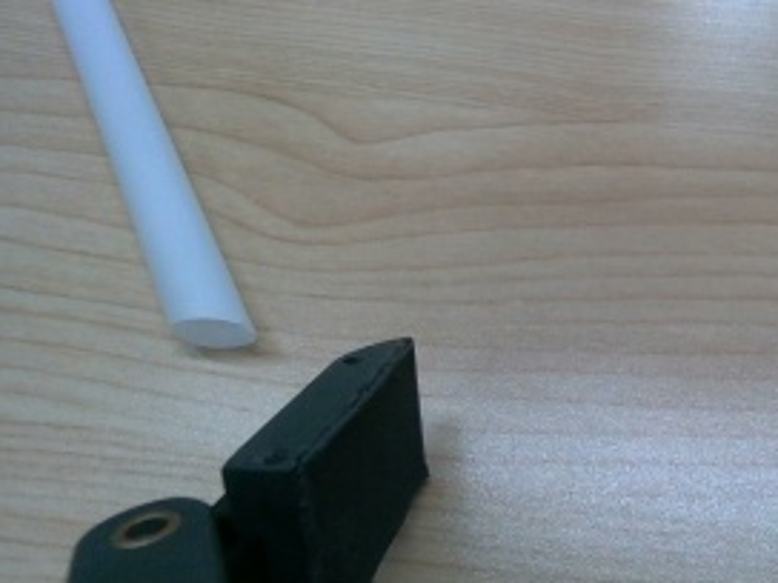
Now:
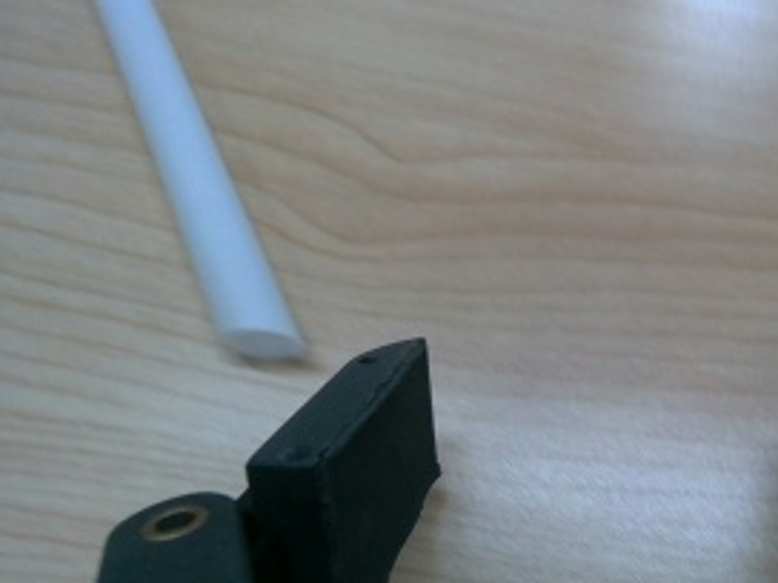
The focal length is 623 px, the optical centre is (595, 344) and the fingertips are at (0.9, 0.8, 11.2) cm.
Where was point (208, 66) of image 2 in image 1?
[166, 64]
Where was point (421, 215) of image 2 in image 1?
[379, 195]
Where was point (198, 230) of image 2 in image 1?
[150, 224]
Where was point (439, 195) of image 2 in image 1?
[397, 174]
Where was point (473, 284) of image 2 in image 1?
[431, 260]
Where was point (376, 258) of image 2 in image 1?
[332, 241]
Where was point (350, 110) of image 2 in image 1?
[308, 95]
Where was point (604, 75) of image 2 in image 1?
[583, 39]
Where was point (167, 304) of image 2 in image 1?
[127, 301]
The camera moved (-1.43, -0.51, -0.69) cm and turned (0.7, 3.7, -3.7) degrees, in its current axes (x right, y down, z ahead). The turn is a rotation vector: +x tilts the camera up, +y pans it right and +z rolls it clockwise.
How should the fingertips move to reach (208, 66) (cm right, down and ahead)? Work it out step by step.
Match in image 1: (166, 64)
Lens distortion: small
Corrected for the turn = (166, 64) rotated by (-0.7, -3.7, 3.7) degrees = (127, 31)
Disparity in x = 127 - 208 = -81 px
Pixels from centre = 127 - 595 = -468 px
Depth = (focal length * move right - pixels from centre * move ahead) / disparity = (623 * (-1.43) - (-468) * (-0.69)) / (-81) = (-890.89 - 322.92) / (-81) = -1213.81 / (-81) = 15.0 cm
Right of the camera ≈ -9.5 cm
Down from the camera ≈ -6.7 cm
From the fingertips = (right, down, depth) - fingertips = (-9.5, -6.7, 15.0) - (0.9, 0.8, 11.2) = (-10.4, -7.5, 3.8) cm
Between the fingers? no
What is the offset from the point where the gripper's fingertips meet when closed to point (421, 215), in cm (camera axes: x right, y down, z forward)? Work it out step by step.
Match in image 1: (379, 195)
Lens distortion: small
Corrected for the turn = (379, 195) rotated by (-0.7, -3.7, 3.7) degrees = (344, 184)
Disparity in x = 344 - 421 = -77 px
Pixels from centre = 344 - 595 = -251 px
Depth = (focal length * move right - pixels from centre * move ahead) / disparity = (623 * (-1.43) - (-251) * (-0.69)) / (-77) = (-890.89 - 173.19) / (-77) = -1064.08 / (-77) = 13.8 cm
Right of the camera = (x - centre x) * depth / focal length = (421 - 595) * 13.8 / 623 = -3.9 cm
Down from the camera = (y - centre y) * depth / focal length = (215 - 344) * 13.8 / 623 = -2.9 cm
From the fingertips = (right, down, depth) - fingertips = (-3.9, -2.9, 13.8) - (0.9, 0.8, 11.2) = (-4.8, -3.7, 2.6) cm
Between the fingers? no
